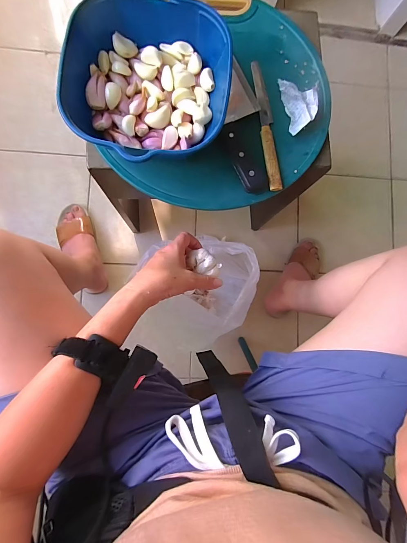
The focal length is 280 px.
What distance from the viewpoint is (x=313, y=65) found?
41.9 cm

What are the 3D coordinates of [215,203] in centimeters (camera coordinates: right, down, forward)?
(1.6, -9.5, 38.9)

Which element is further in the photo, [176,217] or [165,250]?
[176,217]

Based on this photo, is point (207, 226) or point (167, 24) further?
point (207, 226)

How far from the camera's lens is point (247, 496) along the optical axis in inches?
9.11

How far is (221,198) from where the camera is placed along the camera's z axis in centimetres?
39.0

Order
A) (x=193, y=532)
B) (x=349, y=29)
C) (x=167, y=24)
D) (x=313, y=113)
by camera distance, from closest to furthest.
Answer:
(x=193, y=532) < (x=167, y=24) < (x=313, y=113) < (x=349, y=29)

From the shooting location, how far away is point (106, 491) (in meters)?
0.285

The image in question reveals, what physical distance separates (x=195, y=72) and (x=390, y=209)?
30.04 inches

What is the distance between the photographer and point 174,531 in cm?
20.2

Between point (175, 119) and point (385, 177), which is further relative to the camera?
point (385, 177)

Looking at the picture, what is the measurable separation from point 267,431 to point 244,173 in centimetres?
31.0

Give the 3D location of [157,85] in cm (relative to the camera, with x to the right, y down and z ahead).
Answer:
(-6.1, -24.6, 37.2)

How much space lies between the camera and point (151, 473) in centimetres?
29.3

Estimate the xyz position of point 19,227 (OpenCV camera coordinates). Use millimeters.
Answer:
(-477, -114, 728)

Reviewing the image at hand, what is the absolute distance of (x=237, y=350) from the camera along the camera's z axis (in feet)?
2.592

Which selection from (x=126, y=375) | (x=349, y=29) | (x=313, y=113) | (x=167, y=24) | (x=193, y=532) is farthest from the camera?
(x=349, y=29)

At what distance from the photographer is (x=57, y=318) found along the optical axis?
0.323 meters

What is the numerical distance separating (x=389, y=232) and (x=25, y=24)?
123.0 cm

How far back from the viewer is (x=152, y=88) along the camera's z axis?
0.359 metres

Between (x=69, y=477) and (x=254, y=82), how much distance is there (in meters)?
0.563

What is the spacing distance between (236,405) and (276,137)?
14.23 inches

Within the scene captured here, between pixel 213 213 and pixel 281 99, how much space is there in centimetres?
40.8
